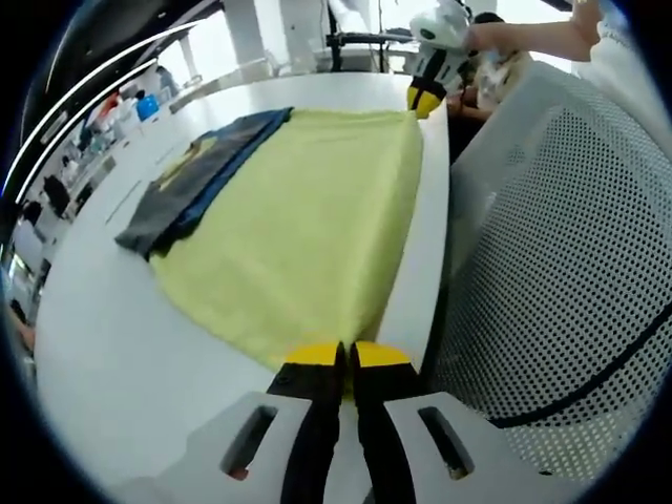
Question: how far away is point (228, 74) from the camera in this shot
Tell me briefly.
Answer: Estimated at 1.918 metres.

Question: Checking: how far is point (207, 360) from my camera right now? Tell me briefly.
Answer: Its depth is about 0.131 metres.

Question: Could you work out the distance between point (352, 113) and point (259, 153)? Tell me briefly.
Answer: About 0.155 metres, straight-line.

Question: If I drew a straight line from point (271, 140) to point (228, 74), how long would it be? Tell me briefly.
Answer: About 3.026 metres.

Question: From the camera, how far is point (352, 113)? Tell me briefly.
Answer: 0.301 metres or so.

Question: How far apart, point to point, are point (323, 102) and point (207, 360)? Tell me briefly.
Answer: approx 0.447 metres

